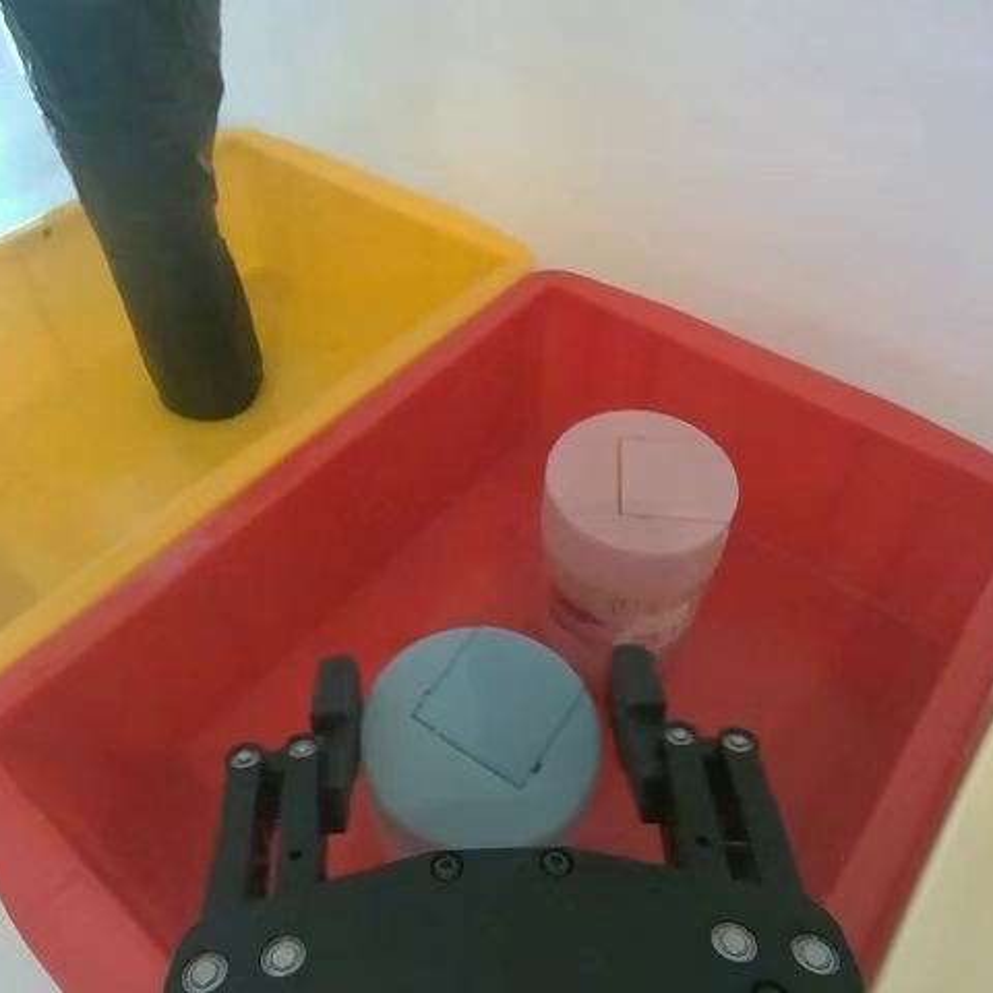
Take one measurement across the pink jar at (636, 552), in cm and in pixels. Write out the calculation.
True span: about 4.2 cm
Endpoints: (547, 552), (723, 552)
Apparent span = 723 - 547 = 176 px
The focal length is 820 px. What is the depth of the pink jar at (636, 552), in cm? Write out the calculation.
Distance from the camera = focal length * true span / apparent span = 820 * 4.2 / 176 = 19.6 cm
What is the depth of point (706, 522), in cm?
18.5
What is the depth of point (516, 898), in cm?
10.5
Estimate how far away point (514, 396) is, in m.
0.298
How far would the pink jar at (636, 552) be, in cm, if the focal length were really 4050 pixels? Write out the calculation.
Distance from the camera = focal length * true span / apparent span = 4050 * 4.2 / 176 = 96.6 cm
